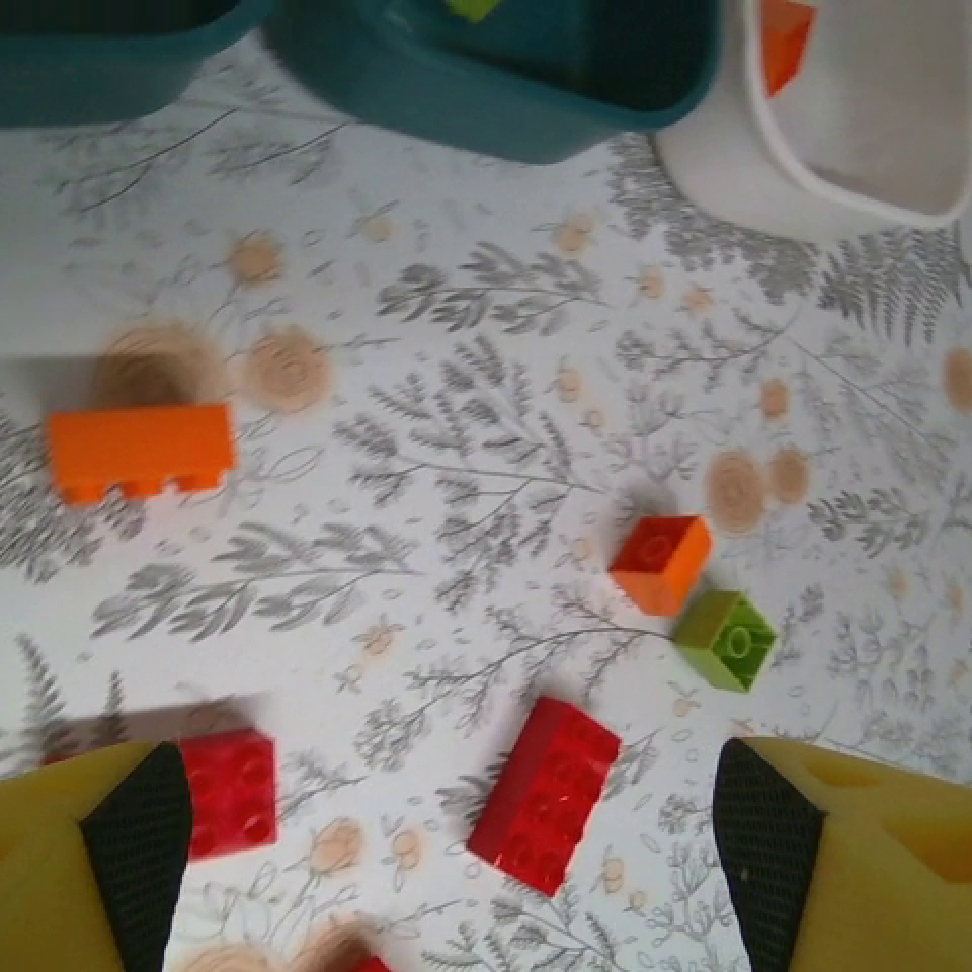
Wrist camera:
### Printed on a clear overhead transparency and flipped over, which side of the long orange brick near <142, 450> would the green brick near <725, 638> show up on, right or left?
left

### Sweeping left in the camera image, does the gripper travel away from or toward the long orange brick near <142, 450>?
toward

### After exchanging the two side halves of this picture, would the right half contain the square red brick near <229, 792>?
yes

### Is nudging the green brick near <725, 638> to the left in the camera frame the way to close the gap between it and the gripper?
yes

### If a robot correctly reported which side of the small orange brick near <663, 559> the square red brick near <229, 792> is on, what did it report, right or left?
left

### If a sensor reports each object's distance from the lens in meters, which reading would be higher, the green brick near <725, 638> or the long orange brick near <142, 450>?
the green brick

